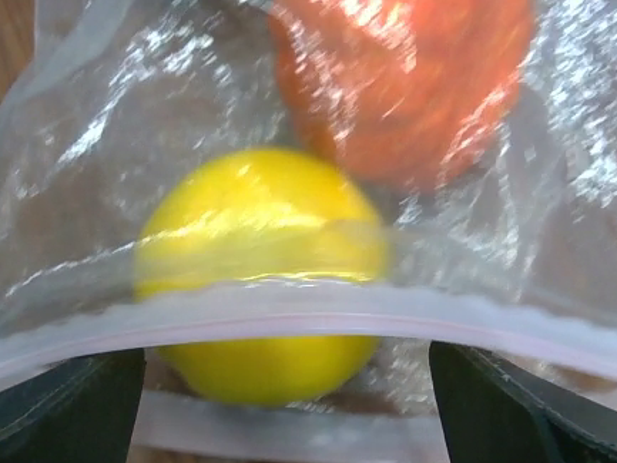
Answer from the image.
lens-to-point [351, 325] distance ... 12.8 centimetres
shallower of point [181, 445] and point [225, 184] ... point [225, 184]
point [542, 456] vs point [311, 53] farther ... point [311, 53]
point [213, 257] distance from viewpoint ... 12.9 centimetres
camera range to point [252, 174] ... 14.0 centimetres
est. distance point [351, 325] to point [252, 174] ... 4.4 centimetres
